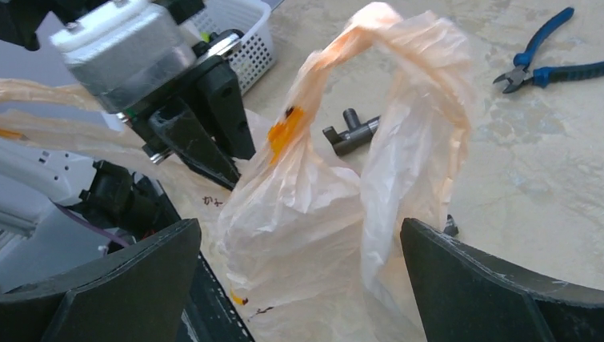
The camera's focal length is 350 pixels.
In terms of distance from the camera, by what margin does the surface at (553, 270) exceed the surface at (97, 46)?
Approx. 21.7 cm.
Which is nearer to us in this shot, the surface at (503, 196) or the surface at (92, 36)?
The surface at (92, 36).
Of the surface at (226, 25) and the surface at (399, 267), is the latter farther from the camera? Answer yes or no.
No.
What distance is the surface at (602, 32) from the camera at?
Approx. 43.0 cm.
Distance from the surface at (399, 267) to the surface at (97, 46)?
Approx. 14.6 cm.
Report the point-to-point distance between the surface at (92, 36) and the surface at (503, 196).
Approx. 41.2 cm.
